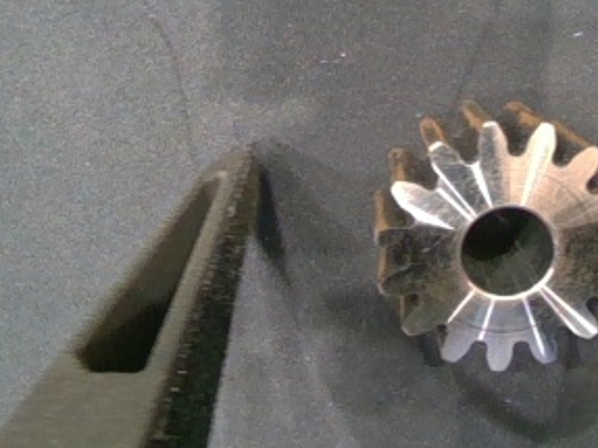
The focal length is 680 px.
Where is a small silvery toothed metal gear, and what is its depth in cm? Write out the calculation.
Location: (505, 240)
Edge pixels: (506, 107), (506, 367)
Size in the image = 367 - 107 = 260 px
Actual size ≈ 4.7 cm
Depth = focal length × actual size / size in the image = 680 × 4.7 / 260 = 12.3 cm
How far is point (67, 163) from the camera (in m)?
0.128
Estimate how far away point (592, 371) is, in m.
0.142
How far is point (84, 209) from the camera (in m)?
0.131
